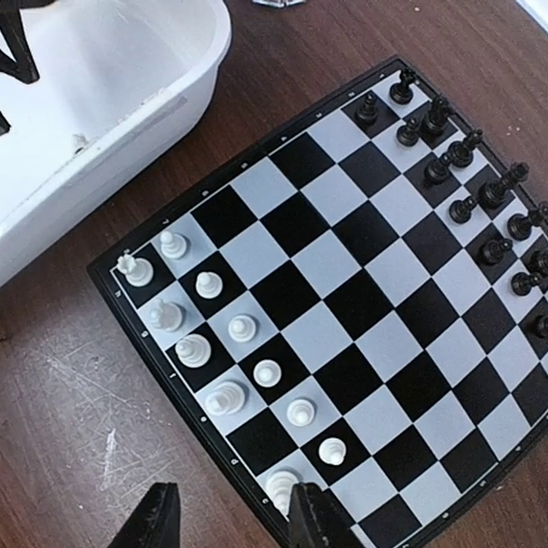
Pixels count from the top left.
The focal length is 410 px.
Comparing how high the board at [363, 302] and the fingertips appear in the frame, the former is higher.
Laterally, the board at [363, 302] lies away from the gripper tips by 3.1 in to the right.
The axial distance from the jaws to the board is 5.9 in.
